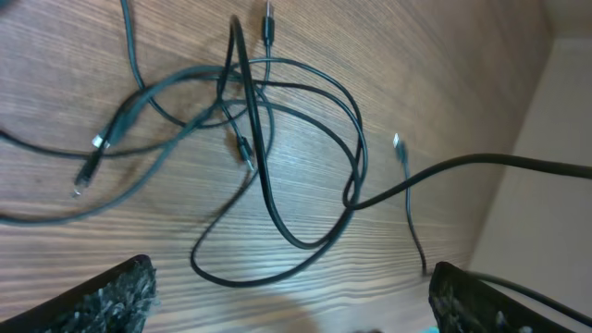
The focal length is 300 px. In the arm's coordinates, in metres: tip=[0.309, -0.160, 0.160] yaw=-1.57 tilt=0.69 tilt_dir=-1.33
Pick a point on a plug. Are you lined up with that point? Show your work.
Plug: at (243, 146)
Going straight down, the gripper lands at: (150, 155)
Gap right in the picture ≈ 0.079 m
Gap up in the picture ≈ -0.004 m
Picture right, in the arm's axes = (cos(yaw), sin(yaw)) = (cos(-1.57), sin(-1.57)) = (0.001, -1.000)
Picture up, in the arm's axes = (-sin(yaw), cos(yaw)) = (1.000, 0.001)
Move = gap right × picture right + gap up × picture up = 0.079 × (0.001, -1.000) + (-0.004) × (1.000, 0.001) = (-0.004, -0.079) m
Goal = tip + move = (0.309, -0.160) + (-0.004, -0.079) = (0.305, -0.239) m
Length of the move = √((-0.004)² + (-0.079)²) = 0.079 m
Lined up (within 0.02 m)? 0.079 ≥ 0.02, so no
